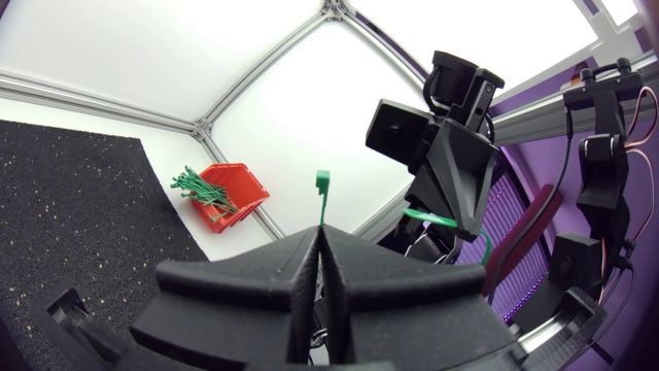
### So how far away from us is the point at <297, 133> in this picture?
Depth: 821mm.

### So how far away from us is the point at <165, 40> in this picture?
Depth: 448mm.

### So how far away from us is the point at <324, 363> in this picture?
Depth: 456mm.

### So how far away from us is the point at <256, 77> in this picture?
Depth: 836mm.

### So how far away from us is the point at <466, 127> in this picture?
Depth: 145mm.

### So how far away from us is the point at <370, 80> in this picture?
Depth: 780mm.

